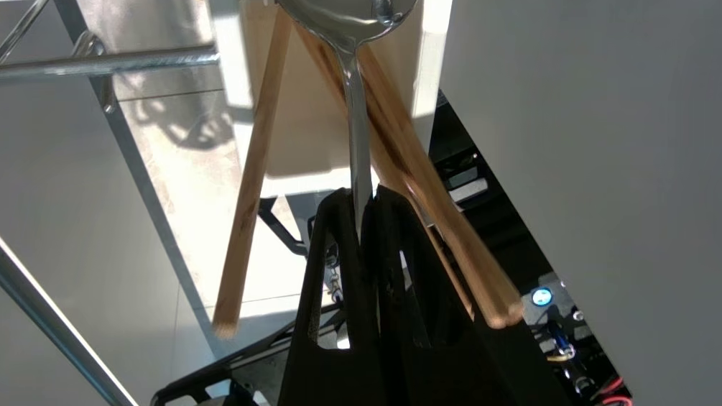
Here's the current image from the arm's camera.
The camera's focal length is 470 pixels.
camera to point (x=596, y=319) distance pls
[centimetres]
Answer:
18.7 cm.
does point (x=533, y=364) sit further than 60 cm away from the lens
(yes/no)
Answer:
No.
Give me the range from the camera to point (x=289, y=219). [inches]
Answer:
28.4 in.
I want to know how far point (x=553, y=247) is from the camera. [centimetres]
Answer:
20.5 cm.
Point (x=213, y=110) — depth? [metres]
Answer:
0.821 m.
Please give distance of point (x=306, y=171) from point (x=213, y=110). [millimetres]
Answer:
687 mm.
